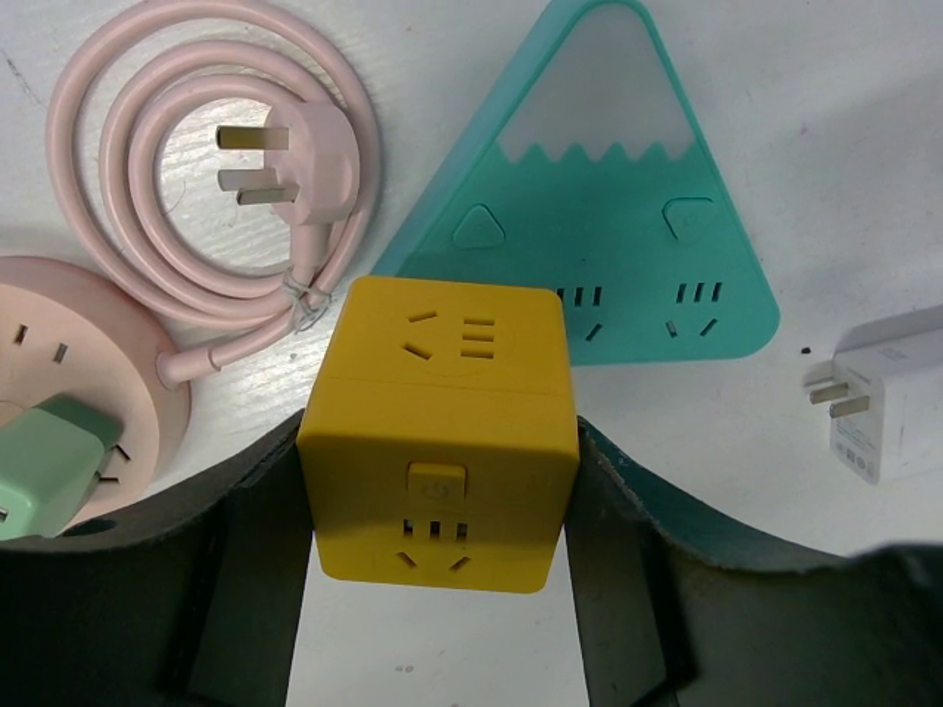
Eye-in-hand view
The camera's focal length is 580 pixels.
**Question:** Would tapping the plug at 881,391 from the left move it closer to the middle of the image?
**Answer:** No.

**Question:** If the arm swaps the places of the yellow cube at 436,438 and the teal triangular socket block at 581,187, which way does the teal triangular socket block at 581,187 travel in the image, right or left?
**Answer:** Left.

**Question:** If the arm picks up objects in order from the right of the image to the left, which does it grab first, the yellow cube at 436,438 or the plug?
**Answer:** The plug.

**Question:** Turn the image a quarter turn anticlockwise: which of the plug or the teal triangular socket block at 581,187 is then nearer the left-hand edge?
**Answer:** The teal triangular socket block.

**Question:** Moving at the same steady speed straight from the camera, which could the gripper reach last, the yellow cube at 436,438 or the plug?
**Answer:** The plug.

